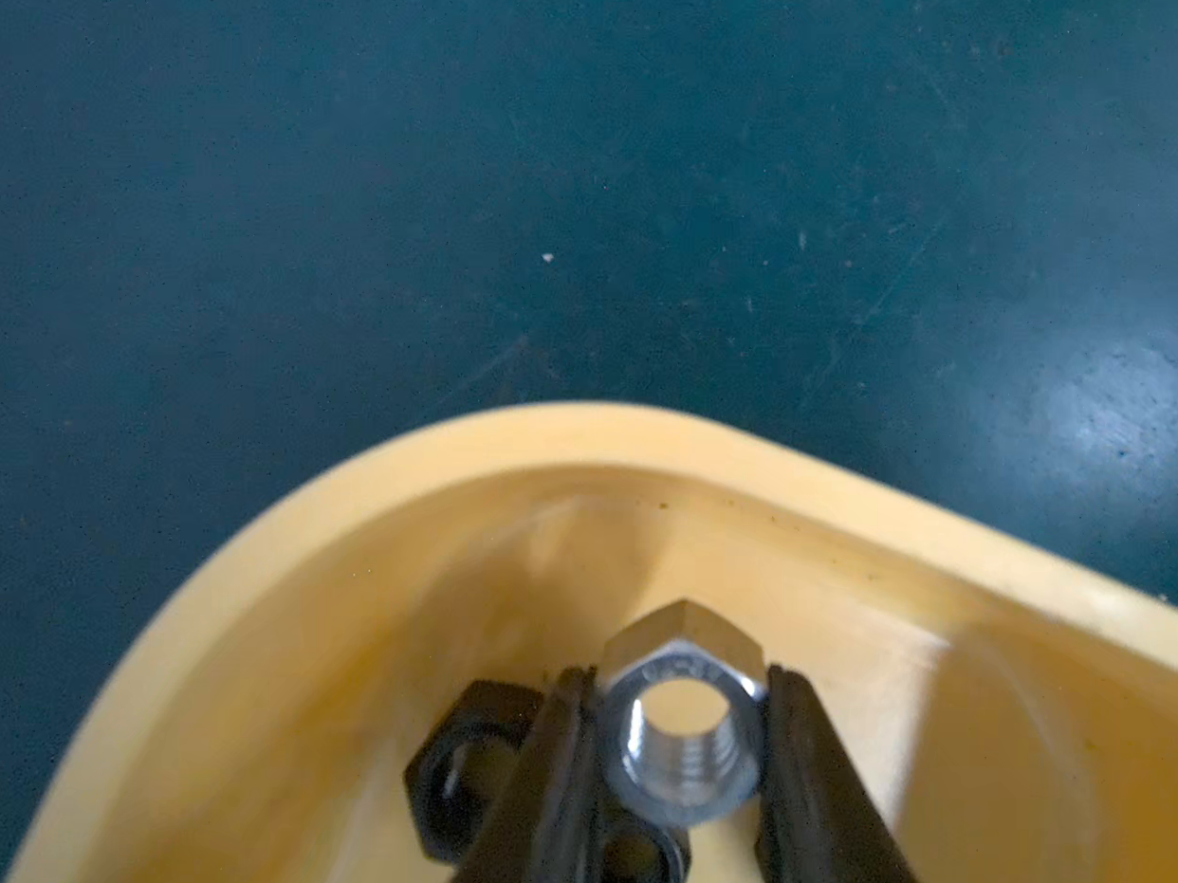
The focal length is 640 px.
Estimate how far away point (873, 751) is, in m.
0.124
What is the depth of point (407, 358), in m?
0.124
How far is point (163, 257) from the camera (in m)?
0.121
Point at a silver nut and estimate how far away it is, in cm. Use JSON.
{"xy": [679, 779], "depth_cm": 8.8}
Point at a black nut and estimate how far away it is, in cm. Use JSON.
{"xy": [458, 771], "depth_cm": 11.1}
